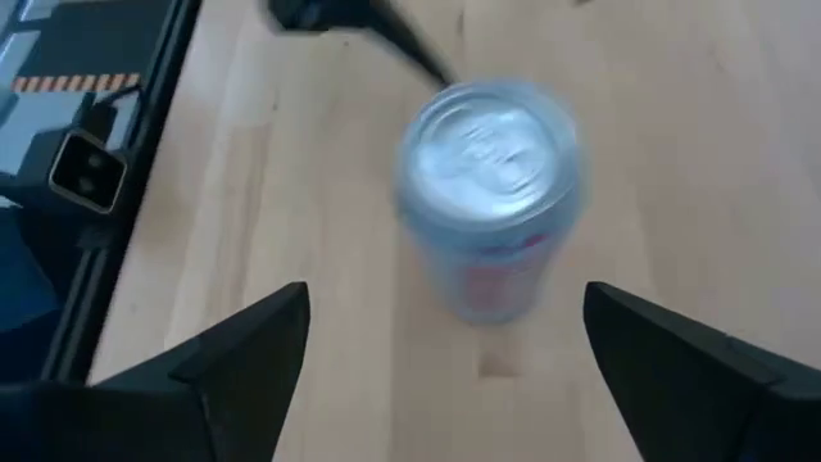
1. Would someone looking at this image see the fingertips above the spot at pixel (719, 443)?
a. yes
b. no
a.
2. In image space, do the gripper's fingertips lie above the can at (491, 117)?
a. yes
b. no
b.
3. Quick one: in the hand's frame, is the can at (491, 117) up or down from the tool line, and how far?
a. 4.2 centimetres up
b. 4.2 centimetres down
a.
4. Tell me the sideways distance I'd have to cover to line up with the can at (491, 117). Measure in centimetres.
1.8 centimetres right
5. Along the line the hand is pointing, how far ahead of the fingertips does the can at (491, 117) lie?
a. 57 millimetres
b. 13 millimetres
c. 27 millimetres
a.
